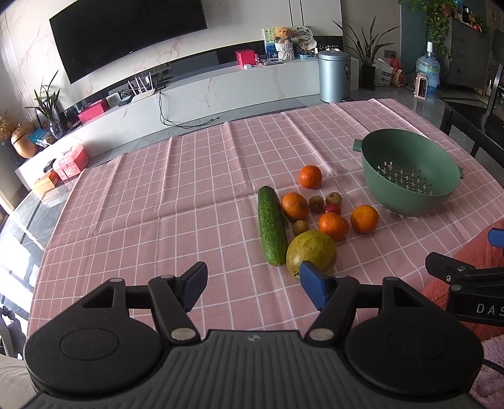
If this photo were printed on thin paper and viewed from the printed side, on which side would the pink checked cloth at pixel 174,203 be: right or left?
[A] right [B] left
B
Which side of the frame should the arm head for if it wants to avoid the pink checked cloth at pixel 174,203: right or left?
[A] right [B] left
A
